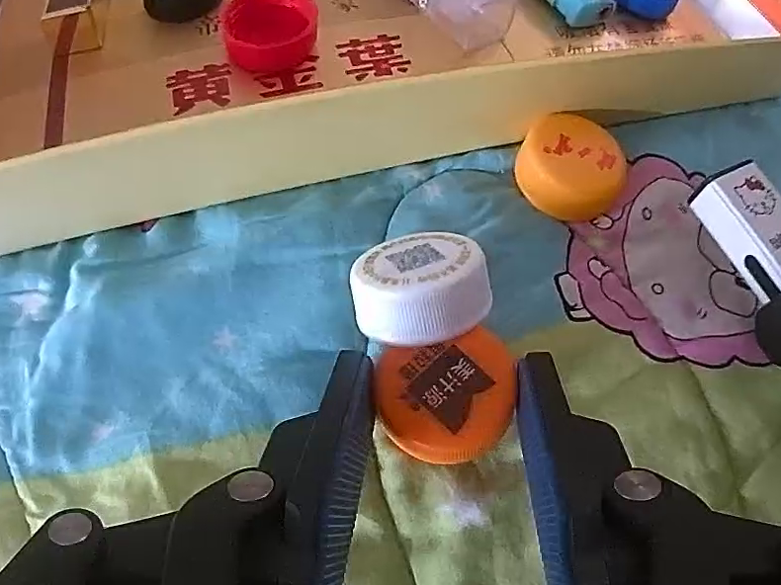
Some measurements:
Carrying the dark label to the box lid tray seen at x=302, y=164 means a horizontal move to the left in the frame.
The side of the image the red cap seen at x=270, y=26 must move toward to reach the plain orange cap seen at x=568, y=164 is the right.
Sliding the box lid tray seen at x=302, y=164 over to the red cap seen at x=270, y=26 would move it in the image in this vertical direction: up.
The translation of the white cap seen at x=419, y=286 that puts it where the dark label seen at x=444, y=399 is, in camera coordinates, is 0.5 cm to the right, 2.2 cm down and 0.4 cm back.
